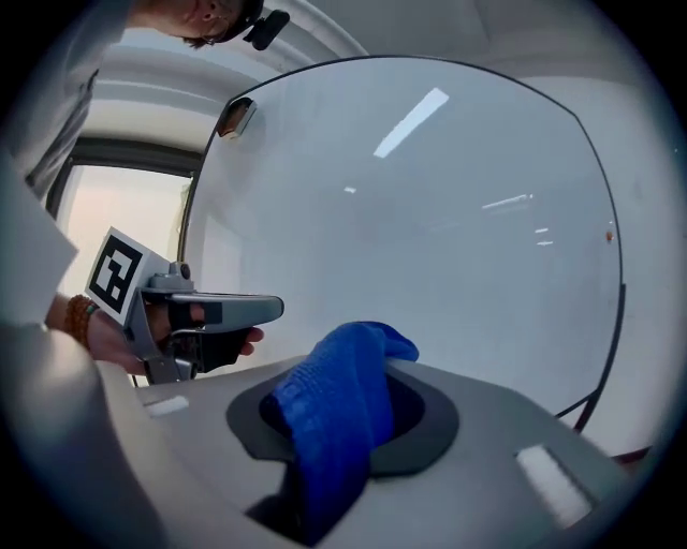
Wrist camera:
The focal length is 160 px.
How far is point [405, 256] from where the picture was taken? I'd say 8.9 in.
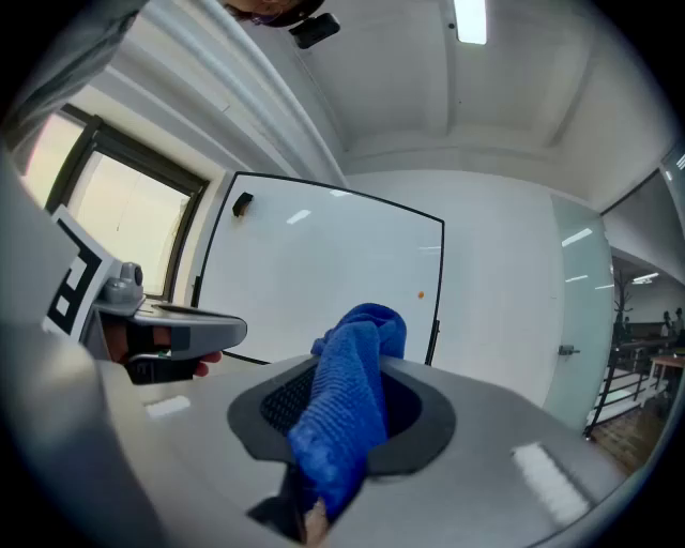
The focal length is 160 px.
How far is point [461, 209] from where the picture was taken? I'd say 47.1 in.
